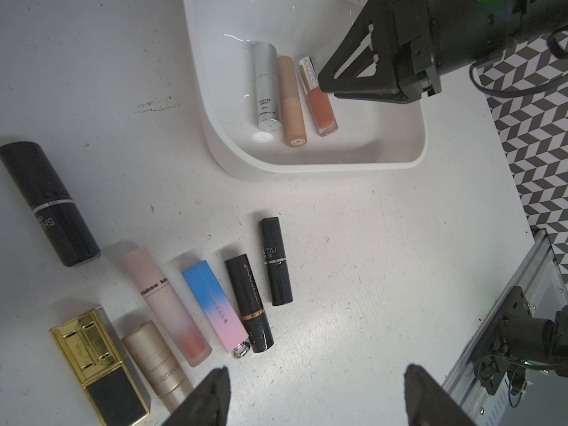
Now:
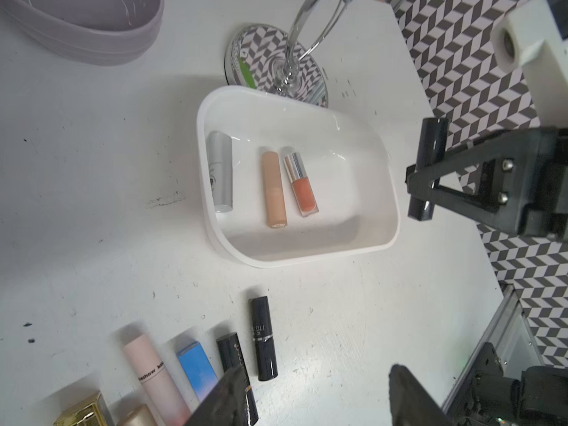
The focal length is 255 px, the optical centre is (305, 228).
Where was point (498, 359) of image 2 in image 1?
[527, 304]
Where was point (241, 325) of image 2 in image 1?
[251, 249]
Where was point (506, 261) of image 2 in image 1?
[540, 204]
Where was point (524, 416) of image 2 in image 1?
[556, 353]
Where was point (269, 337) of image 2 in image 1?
[283, 260]
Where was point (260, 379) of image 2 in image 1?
[275, 304]
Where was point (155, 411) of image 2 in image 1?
[162, 327]
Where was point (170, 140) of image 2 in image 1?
[159, 35]
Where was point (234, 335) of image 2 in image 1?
[244, 256]
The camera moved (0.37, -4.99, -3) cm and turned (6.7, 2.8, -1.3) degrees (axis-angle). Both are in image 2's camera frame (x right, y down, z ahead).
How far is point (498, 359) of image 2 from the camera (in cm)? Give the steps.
In image 1: (527, 304)
Lens distortion: small, but non-square pixels can throw off triangulation
Depth ≈ 52.1 cm
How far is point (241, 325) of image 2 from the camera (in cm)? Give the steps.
In image 1: (251, 249)
Lens distortion: small, but non-square pixels can throw off triangulation
Depth ≈ 26.7 cm
